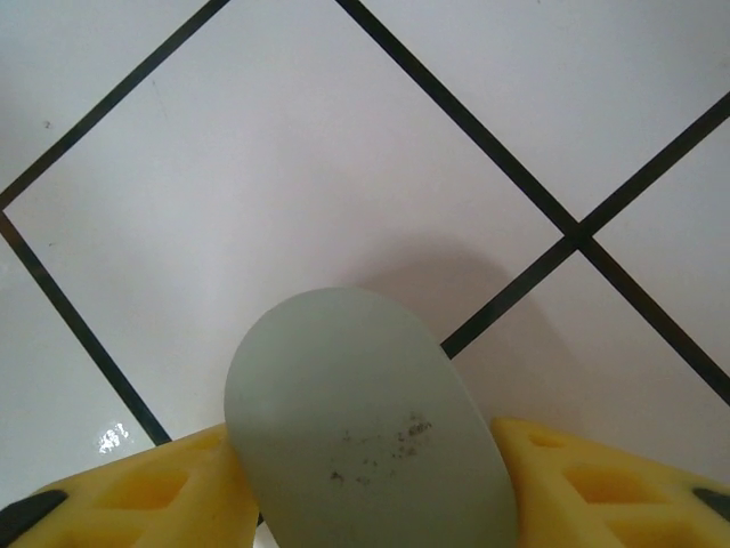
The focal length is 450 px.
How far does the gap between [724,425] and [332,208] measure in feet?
0.302

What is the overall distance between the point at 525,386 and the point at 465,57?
2.90 inches

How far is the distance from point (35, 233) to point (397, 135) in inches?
3.64

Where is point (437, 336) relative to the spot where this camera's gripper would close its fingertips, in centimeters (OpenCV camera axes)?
(1.4, -2.2, 0.4)

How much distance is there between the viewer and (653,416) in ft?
0.298

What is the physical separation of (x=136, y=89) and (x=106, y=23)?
2.0 cm

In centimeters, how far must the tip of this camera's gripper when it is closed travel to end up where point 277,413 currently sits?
2.7

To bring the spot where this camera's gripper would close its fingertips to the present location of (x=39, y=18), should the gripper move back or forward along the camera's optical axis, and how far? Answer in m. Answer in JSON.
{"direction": "forward", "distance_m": 0.023}

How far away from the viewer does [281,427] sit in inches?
2.93

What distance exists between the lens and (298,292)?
0.334 feet

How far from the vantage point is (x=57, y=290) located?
0.359ft

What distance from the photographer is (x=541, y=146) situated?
98 mm

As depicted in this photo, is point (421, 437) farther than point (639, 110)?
No

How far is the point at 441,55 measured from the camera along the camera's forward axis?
0.102 meters

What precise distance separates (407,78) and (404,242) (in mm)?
38

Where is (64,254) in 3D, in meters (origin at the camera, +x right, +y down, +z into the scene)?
(-0.074, -0.006, 0.110)

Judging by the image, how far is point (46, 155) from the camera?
113 mm

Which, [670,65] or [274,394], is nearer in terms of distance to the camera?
[274,394]

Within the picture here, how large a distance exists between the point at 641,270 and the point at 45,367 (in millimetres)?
138

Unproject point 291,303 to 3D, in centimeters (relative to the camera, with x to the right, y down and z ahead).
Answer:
(-1.3, 0.4, 8.0)

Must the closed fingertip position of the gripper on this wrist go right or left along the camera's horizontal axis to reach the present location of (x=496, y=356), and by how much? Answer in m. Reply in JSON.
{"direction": "right", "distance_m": 0.026}

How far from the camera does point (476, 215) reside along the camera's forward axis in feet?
0.323

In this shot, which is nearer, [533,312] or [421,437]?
[421,437]

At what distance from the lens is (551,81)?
99 millimetres

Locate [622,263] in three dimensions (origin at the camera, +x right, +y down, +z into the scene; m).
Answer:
(0.054, -0.003, 0.094)
